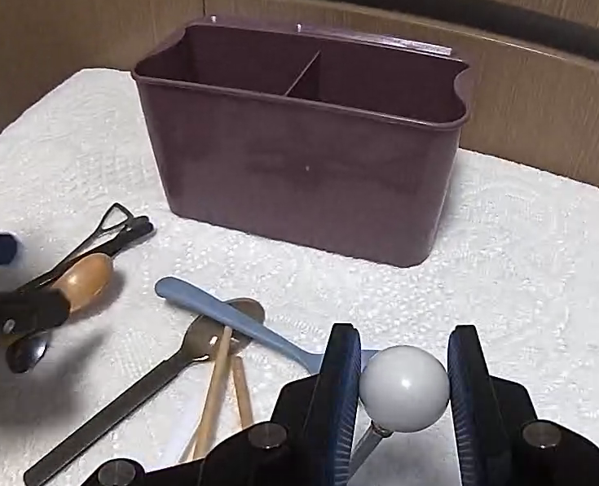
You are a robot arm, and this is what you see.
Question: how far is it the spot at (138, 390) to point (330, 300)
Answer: Around 11.7 cm, point to point.

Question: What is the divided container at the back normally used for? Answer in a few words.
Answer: Holding utensils or small items

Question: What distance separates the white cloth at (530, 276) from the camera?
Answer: Estimated at 28.7 cm.

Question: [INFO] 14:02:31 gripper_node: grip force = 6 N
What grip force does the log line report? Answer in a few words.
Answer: 6 N

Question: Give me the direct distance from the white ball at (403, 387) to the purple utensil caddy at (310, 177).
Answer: Looks like 17.3 cm.

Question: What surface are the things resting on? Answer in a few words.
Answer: A textured cloth-covered table

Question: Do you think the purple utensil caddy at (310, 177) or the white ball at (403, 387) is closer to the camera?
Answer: It looks like the white ball is nearer.

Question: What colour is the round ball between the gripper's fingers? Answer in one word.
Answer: White

